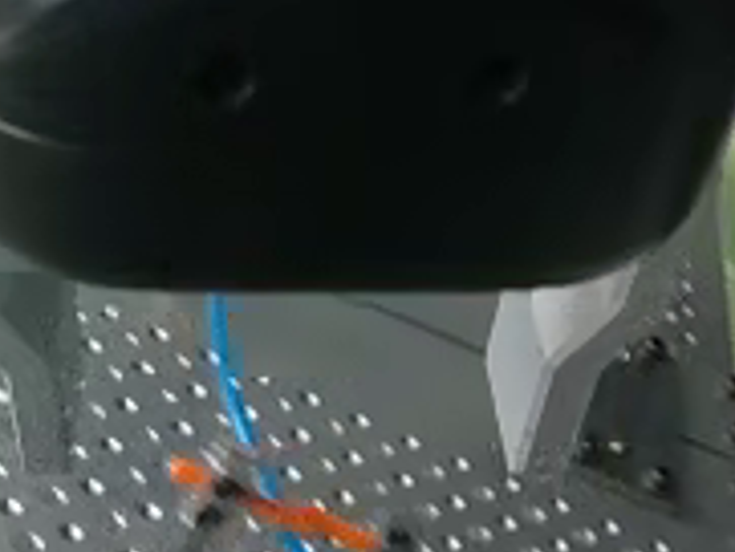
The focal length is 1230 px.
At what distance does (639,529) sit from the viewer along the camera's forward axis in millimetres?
467

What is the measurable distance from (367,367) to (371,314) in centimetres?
3.2

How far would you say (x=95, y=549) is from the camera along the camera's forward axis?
1.159 feet

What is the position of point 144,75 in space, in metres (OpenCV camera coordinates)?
(-0.014, -0.013, 0.077)

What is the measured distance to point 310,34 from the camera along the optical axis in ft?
0.250

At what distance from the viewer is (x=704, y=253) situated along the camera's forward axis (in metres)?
0.645

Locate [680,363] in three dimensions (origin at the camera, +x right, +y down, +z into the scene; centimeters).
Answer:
(13.5, 3.9, 56.1)

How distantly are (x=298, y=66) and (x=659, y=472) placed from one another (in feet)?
1.428

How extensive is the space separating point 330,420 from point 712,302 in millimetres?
248

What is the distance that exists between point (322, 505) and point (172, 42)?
343 millimetres

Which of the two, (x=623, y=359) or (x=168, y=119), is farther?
(x=623, y=359)

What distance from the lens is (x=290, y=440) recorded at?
42.3 centimetres

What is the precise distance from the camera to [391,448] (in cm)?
44.3

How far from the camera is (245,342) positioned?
0.452 meters

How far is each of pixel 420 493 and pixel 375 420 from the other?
0.034 metres

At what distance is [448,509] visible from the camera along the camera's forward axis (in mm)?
431

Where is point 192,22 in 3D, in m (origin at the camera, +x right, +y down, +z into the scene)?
(-0.010, -0.015, 0.075)

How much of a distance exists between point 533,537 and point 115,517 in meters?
0.154

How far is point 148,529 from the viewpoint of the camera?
0.367 meters
